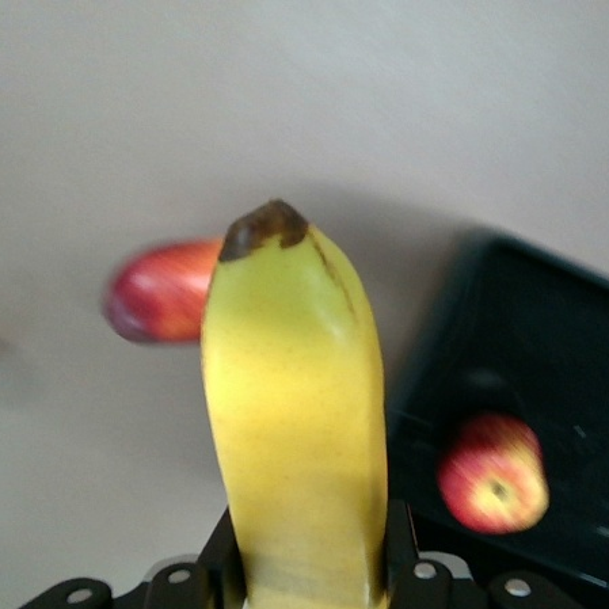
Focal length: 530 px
**In the real world, how wide is the apple at (493, 472)?
(a) 3.2 cm
(b) 6.5 cm**
(b) 6.5 cm

**Please give distance of the banana at (297, 448) from the box at (551, 312).
(a) 28.2 cm
(b) 17.4 cm
(c) 10.8 cm
(d) 6.6 cm**
(a) 28.2 cm

**How far does the banana at (297, 448) lie from the point of view of this shot?
(a) 10.5 cm
(b) 5.2 cm
(c) 2.5 cm**
(a) 10.5 cm

